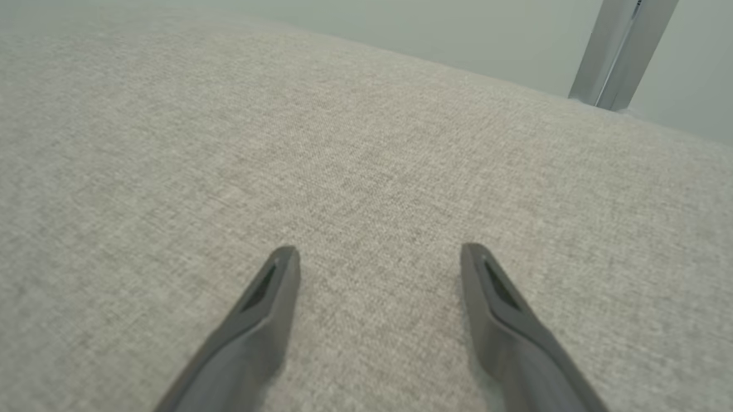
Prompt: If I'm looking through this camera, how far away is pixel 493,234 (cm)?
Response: Approximately 12.0 centimetres.

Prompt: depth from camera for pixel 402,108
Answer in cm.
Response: 17.9 centimetres.

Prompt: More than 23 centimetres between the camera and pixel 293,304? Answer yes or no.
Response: no

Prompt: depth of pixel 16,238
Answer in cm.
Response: It's 11.4 centimetres away.

